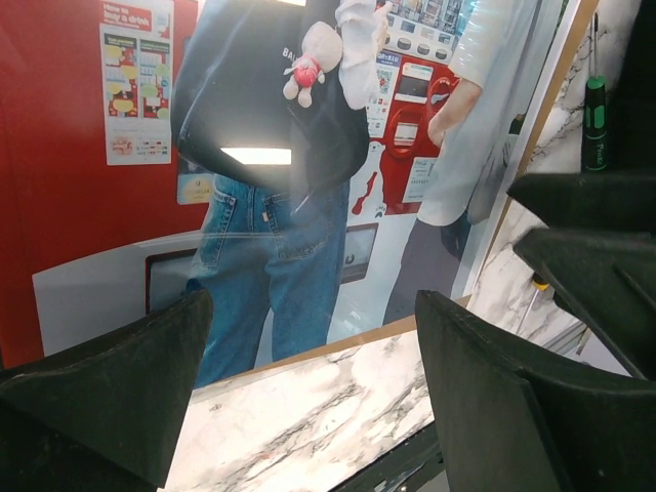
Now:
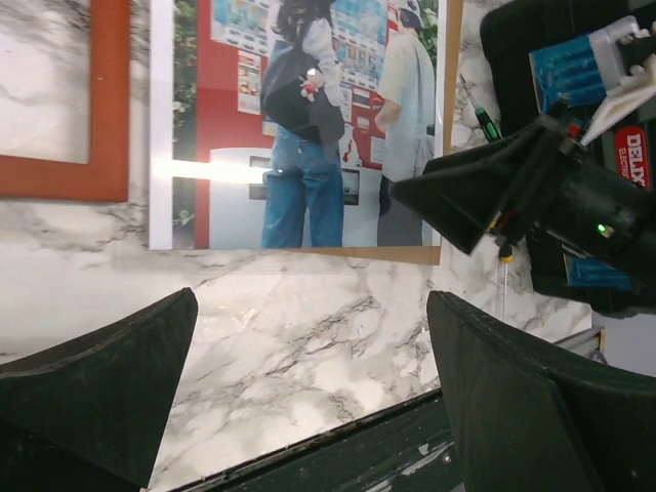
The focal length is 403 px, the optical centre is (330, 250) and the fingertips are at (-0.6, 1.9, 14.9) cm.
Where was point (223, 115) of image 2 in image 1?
[67, 186]
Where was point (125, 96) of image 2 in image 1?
out of view
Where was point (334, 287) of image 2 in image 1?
[301, 395]
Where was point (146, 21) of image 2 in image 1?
out of view
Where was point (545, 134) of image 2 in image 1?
out of view
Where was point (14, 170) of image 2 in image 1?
out of view
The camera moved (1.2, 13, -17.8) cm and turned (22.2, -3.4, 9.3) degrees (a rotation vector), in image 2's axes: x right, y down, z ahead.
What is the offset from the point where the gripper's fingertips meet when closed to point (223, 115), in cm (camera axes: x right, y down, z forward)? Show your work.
Same point in image 1: (67, 186)
Lens distortion: small
Corrected for the turn = (67, 186) rotated by (-22.2, 3.4, -9.3) degrees = (98, 385)
Parallax in y = 385 − 115 = 270 px
Pixels from centre = 385 − 250 = 135 px
Depth = (focal length × move down − pixels from centre × move ahead) / parallax = (403 × 13 − 135 × (-17.8)) / 270 = (5239 − (-2403)) / 270 = 7642 / 270 = 28.3 cm
Right of the camera = (x − centre x) × depth / focal length = (223 − 330) × 28.3 / 403 = -7.5 cm
Down from the camera = (y − centre y) × depth / focal length = (115 − 250) × 28.3 / 403 = -9.5 cm
Offset = (right, down, depth) − fingertips = (-7.5, -9.5, 28.3) − (-0.6, 1.9, 14.9) = (-6.9, -11.4, 13.4) cm
If I closed now, would that point be between the fingertips? no
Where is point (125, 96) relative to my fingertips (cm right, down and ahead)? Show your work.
Same point in image 1: out of view, so can't triangulate
Depth ≈ 23.0 cm
Right of the camera ≈ -11.9 cm
Down from the camera ≈ -8.9 cm
Offset = (right, down, depth) − fingertips = (-11.9, -8.9, 23.0) − (-0.6, 1.9, 14.9) = (-11.3, -10.8, 8.1) cm
If I closed now, would that point be between the fingertips? no
